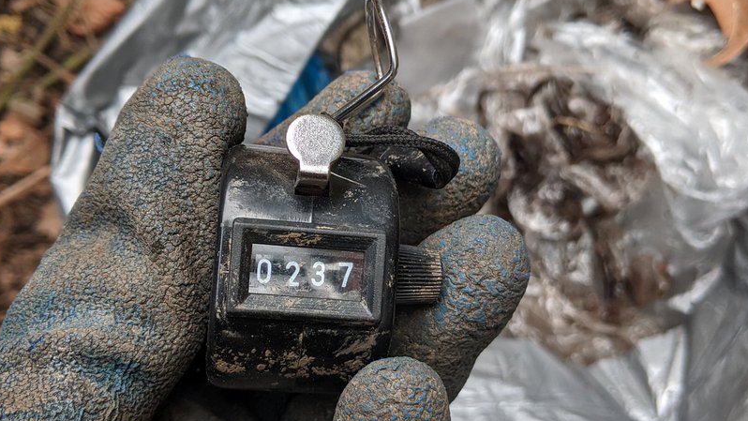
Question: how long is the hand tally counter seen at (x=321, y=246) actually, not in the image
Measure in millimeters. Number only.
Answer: 76

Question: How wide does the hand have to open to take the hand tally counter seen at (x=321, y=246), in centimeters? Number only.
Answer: 4.5

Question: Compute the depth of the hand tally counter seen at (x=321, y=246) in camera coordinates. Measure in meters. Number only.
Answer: 0.215

